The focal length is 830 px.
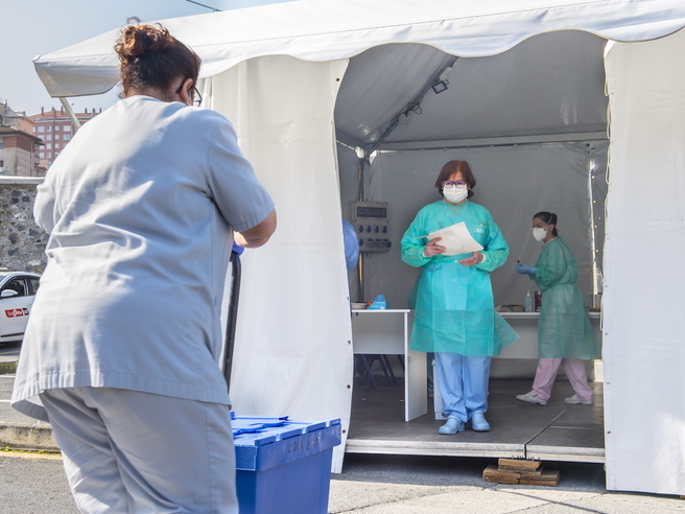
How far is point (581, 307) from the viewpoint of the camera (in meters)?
6.83

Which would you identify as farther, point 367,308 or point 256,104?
point 367,308

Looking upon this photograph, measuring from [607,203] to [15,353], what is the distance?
1050cm

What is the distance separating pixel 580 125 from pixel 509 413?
11.2 ft

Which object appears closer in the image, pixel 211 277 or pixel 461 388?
pixel 211 277

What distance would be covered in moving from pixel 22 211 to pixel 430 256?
496 inches

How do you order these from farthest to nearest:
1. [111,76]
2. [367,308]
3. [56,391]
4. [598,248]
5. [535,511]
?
[598,248] → [367,308] → [111,76] → [535,511] → [56,391]

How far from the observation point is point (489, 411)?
6.21 meters

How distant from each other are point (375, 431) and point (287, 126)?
192cm

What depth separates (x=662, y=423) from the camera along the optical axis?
4107mm

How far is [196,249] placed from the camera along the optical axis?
1.79 metres

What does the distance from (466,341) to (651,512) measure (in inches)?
66.9

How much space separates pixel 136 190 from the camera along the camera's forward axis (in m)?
1.78

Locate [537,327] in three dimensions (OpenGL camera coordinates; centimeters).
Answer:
(176, -64, -747)

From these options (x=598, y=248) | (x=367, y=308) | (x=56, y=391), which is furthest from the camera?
(x=598, y=248)

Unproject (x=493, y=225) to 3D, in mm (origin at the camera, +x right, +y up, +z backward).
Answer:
(1007, 213, -5524)

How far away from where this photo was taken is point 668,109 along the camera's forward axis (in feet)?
13.9

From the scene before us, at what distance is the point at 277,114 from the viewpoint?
487cm

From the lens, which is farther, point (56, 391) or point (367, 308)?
point (367, 308)

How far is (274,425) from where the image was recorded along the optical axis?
2.59 m

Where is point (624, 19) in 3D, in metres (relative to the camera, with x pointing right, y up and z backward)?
(1.30, 1.09, -3.80)

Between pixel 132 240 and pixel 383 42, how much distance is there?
2715 millimetres

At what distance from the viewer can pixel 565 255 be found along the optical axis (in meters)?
6.81
